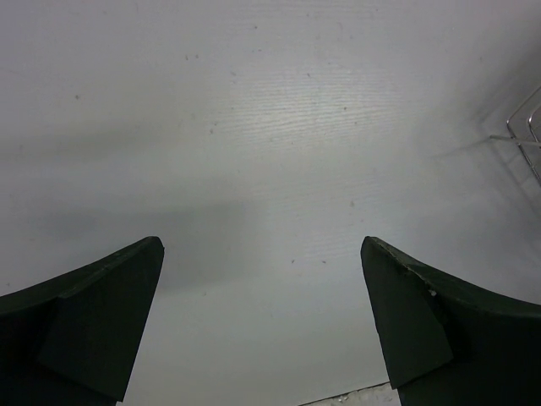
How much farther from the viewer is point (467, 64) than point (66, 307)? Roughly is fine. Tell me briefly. Around 22 cm, I think.
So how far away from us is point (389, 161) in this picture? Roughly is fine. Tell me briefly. Estimated at 31 cm.
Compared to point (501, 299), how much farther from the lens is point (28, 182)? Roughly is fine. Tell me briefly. Around 17 cm, I think.
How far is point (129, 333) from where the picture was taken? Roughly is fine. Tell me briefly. Around 12 cm.
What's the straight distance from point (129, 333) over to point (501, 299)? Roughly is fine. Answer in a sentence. It's about 11 cm.
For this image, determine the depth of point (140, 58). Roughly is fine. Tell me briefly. Somewhere near 25 cm.
